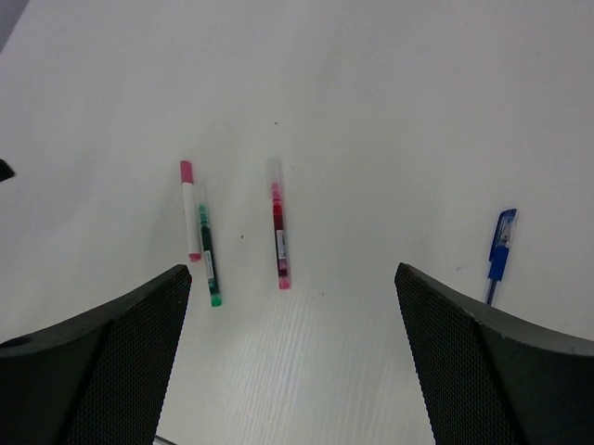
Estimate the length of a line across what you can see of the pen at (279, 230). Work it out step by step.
Real size ≈ 14.5 cm
Opposite edges: (273, 158), (284, 290)
Size in pixels = √((284 − 273)² + (290 − 158)²) = 132 px
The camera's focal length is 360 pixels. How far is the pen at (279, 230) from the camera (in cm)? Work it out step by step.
Distance from the camera = focal length × real size ÷ size in pixels = 360 × 14.5 ÷ 132 = 39.5 cm
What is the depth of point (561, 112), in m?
0.335
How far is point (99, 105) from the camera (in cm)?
50.4
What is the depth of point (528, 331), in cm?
8.1
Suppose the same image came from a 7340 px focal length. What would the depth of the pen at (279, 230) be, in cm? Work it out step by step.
Distance from the camera = focal length × real size ÷ size in pixels = 7340 × 14.5 ÷ 132 = 806.3 cm
